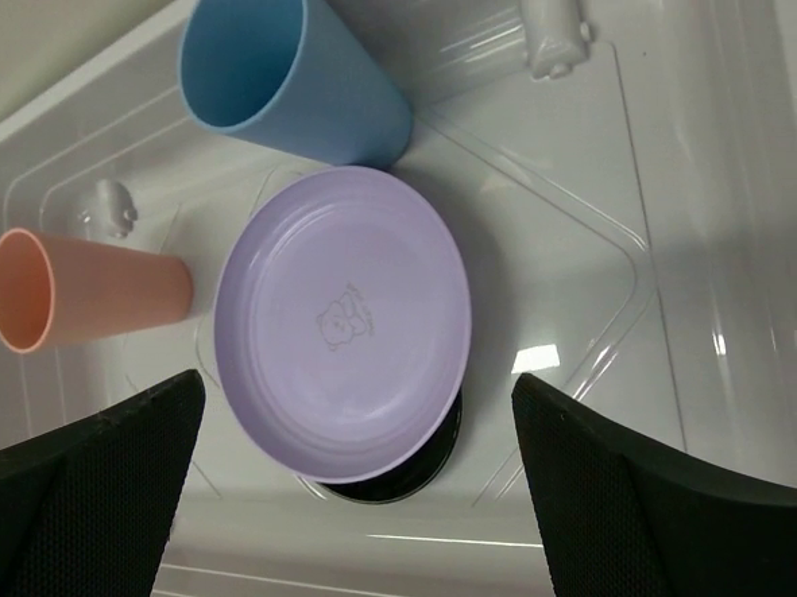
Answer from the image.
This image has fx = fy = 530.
- In the wrist camera image, which vertical direction is the lilac plate at (x=343, y=305) from the black plate at (x=406, y=480)? Reply with down or up.
= up
- Would moving right or moving left take the gripper away from the lilac plate at (x=343, y=305)?
= right
- Are my jaws positioned on the right of the black plate at (x=406, y=480)? (Y/N)
= N.
